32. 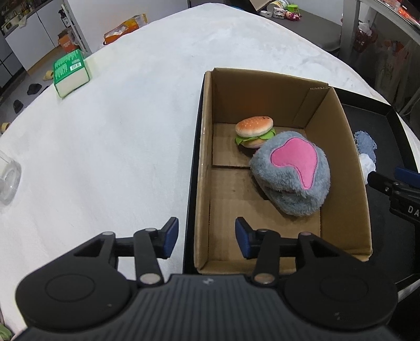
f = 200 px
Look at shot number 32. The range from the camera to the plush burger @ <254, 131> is 199 mm.
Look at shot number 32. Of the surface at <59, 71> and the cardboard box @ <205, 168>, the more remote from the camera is the surface at <59, 71>.
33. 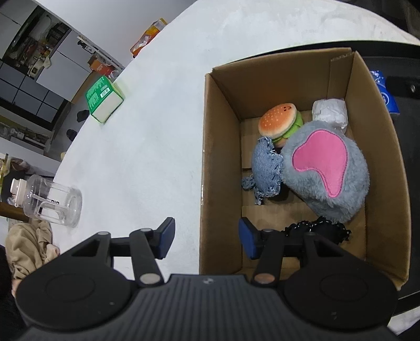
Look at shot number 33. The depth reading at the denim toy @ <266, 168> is 157 mm.
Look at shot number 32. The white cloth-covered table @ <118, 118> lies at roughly 295 mm from the camera.
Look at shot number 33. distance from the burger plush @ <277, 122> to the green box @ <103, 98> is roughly 429 mm
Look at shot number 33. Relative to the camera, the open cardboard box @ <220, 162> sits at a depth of 158 mm.
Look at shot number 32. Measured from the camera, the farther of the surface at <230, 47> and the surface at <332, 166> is the surface at <230, 47>.
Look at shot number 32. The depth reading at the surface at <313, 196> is 145 mm.
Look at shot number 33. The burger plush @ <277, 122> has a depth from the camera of 167 mm.
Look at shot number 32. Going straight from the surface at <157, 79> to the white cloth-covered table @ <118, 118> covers 105 mm.
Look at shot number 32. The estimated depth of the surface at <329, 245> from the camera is 73 mm.
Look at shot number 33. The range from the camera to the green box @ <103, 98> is 411 mm.
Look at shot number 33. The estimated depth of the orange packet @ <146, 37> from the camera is 971 mm.
